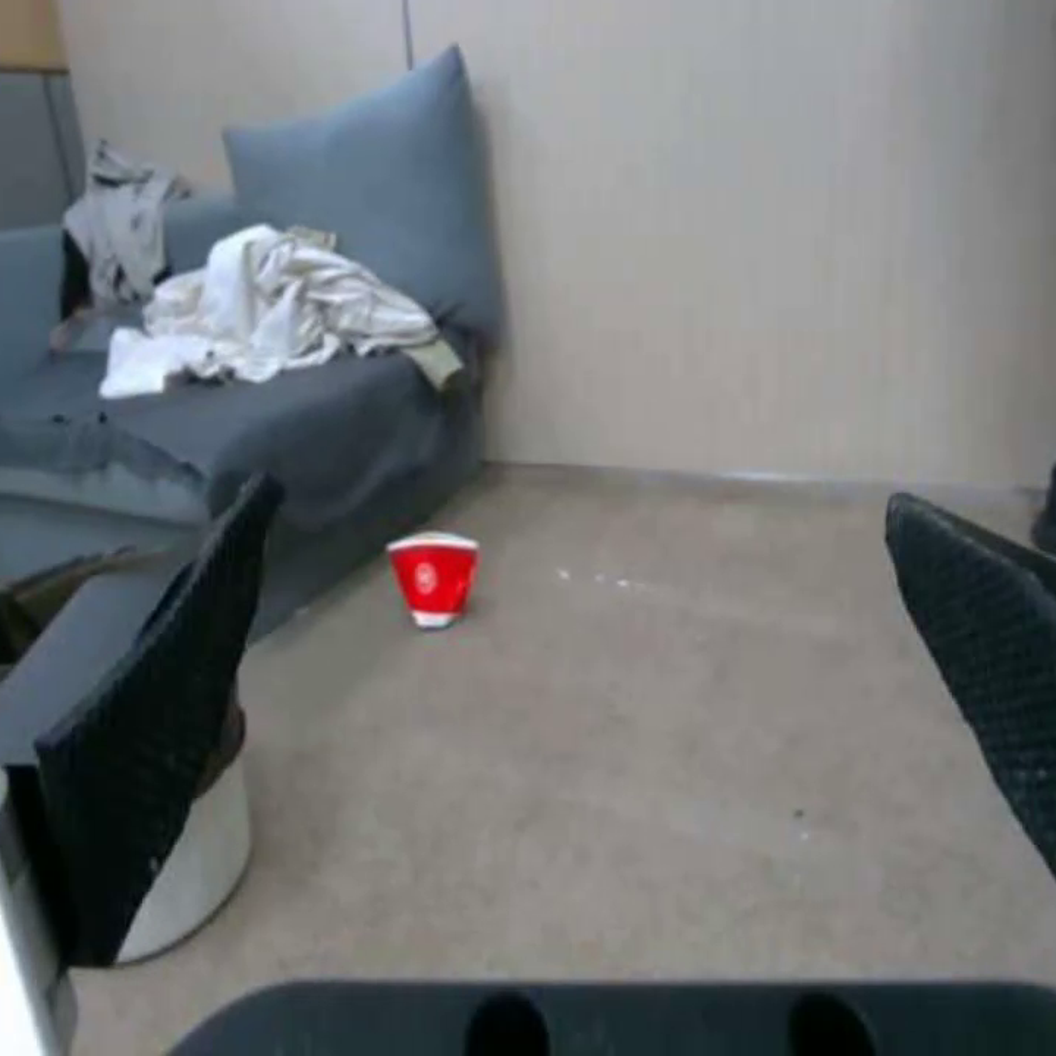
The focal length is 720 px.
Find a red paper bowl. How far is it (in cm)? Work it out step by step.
Pixel: (434, 562)
Endpoints: (401, 589), (476, 566)
Span in the image = sqrt((476 - 401)^2 + (589 - 566)^2) = 78 px
Actual span ≈ 12.5 cm
Depth = focal length * actual span / span in the image = 720 * 12.5 / 78 = 115.4 cm
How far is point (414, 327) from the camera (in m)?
1.449
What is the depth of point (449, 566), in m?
1.137
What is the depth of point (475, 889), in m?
0.711
